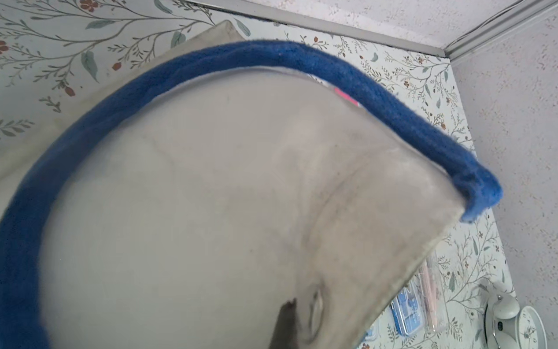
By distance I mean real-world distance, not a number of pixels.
The distance from the spot at column 429, row 93 to the spot at column 479, row 31 is 22.1 centimetres.
The distance between the lens and the spot at column 429, row 93 is 59.2 centimetres.
Along the camera's viewing axis, the spot at column 553, row 200 is 58.4 centimetres out.
Seen from the camera, the spot at column 538, row 143 lies at a depth of 59.4 centimetres.
By my estimate, the spot at column 179, row 14 is 37.0 centimetres from the camera.
